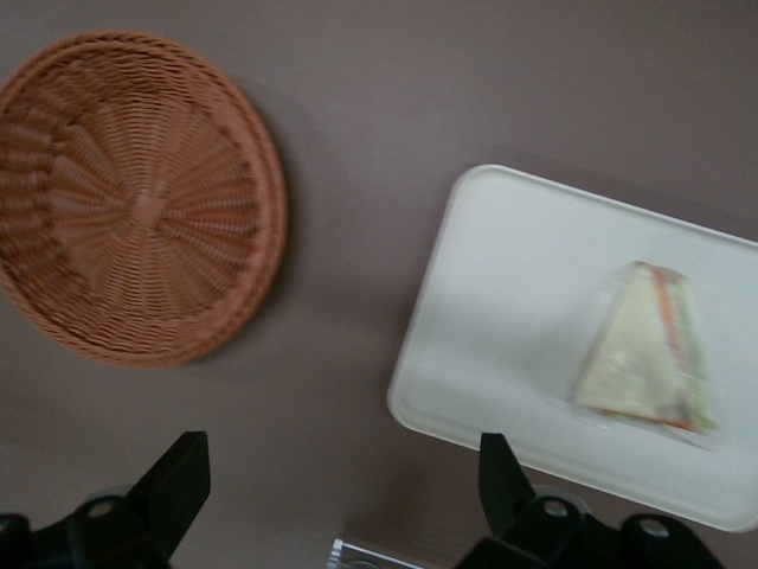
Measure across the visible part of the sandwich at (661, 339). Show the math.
Real size ≈ 14.5 cm
Edges: (642, 422), (677, 273)
Size in the image = √((677 - 642)² + (422 - 273)²) = 153 px
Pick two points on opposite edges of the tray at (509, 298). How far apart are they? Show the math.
Real size ≈ 26.6 cm
Edges: (566, 478), (650, 213)
Size in the image = √((650 - 566)² + (478 - 213)²) = 278 px
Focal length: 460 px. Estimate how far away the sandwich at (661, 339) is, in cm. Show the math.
Depth = focal length · real size / size in the image = 460 · 14.5 / 153 = 43.6 cm
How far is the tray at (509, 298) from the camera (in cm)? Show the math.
Depth = focal length · real size / size in the image = 460 · 26.6 / 278 = 44.0 cm
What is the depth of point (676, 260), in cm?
41.3
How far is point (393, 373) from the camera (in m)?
0.458
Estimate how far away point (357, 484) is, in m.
0.483
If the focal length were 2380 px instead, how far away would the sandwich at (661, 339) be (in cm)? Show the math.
Depth = focal length · real size / size in the image = 2380 · 14.5 / 153 = 225.6 cm
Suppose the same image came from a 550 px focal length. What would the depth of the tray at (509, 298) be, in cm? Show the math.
Depth = focal length · real size / size in the image = 550 · 26.6 / 278 = 52.6 cm
